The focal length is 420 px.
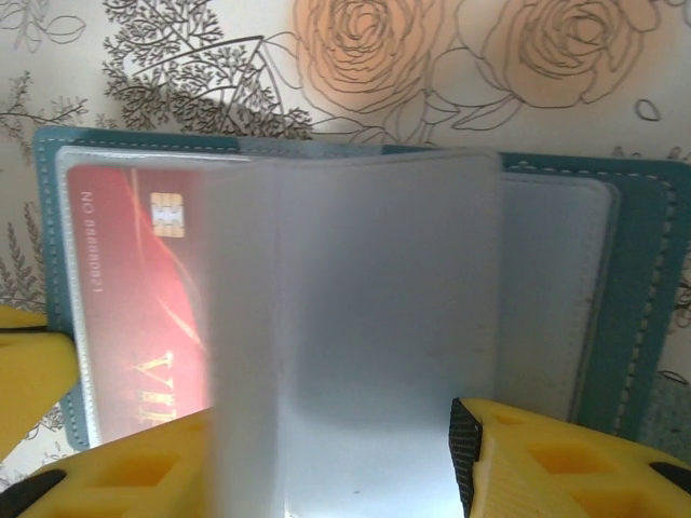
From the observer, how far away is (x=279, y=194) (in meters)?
0.095

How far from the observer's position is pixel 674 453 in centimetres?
8.3

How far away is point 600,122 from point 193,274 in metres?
0.096

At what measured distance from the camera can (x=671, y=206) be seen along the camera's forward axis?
7.6cm

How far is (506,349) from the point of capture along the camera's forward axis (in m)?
0.091

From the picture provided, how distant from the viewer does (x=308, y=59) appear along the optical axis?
0.102m

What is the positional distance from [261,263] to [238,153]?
3.0 centimetres

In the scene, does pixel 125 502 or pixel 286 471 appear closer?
pixel 125 502

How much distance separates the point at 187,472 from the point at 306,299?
44 millimetres

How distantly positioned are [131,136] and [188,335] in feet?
0.181

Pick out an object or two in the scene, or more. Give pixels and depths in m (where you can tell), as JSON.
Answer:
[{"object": "card holder", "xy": [648, 281], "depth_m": 0.079}, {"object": "credit card", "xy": [130, 291], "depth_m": 0.112}, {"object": "clear pocket page", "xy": [356, 302]}]

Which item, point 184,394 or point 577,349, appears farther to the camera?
point 184,394

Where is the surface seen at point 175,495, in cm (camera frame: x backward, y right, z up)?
(-5.6, -2.3, -3.2)

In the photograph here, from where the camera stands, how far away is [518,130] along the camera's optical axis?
0.085 metres

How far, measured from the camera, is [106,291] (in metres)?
0.113

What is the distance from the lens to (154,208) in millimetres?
104

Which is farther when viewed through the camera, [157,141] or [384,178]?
[157,141]

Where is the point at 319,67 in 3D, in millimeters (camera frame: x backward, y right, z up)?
(-101, -7, 46)
